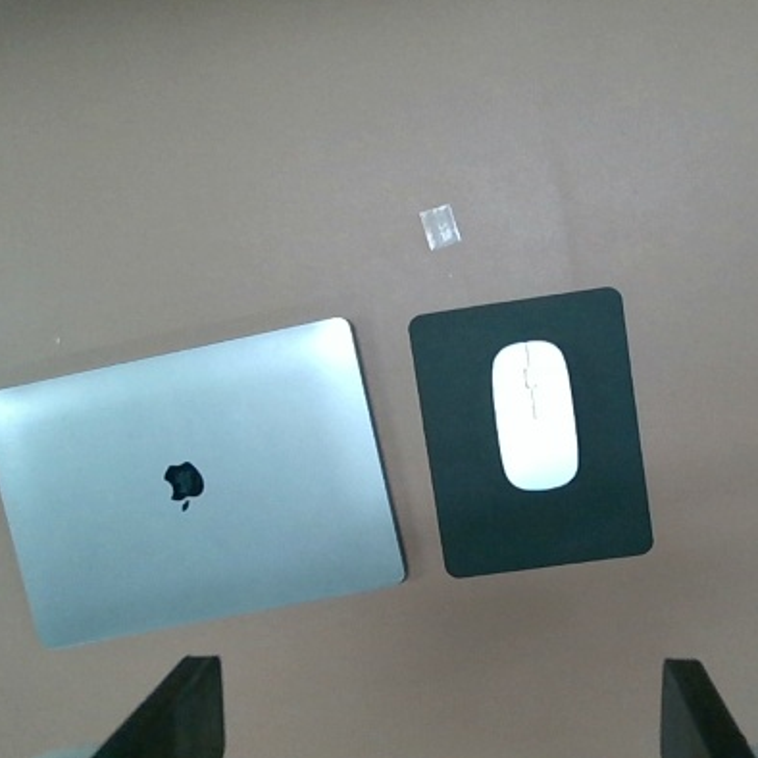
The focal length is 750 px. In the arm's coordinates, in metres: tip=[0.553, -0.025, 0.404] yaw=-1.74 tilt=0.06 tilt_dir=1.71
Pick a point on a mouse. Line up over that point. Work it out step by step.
Mouse: pixel (533, 404)
Spot straight below the gripper: (509, 419)
Error right in the image ≈ 0.018 m
Error up in the image ≈ 0.011 m
Image right, in the arm's axes = (cos(yaw), sin(yaw)) = (cos(-1.74), sin(-1.74)) = (-0.168, -0.986)
Image up, in the arm's axes = (-sin(yaw), cos(yaw)) = (0.986, -0.168)
Move = error right · image right + error up · image up = 0.018 · (-0.168, -0.986) + 0.011 · (0.986, -0.168) = (0.008, -0.020) m
Target = tip + move = (0.553, -0.025) + (0.008, -0.020) = (0.561, -0.045) m
Distance to move = √(0.008² + (-0.020)²) = 0.022 m
Already lined up (within 0.02 m)? 0.022 ≥ 0.02, so no
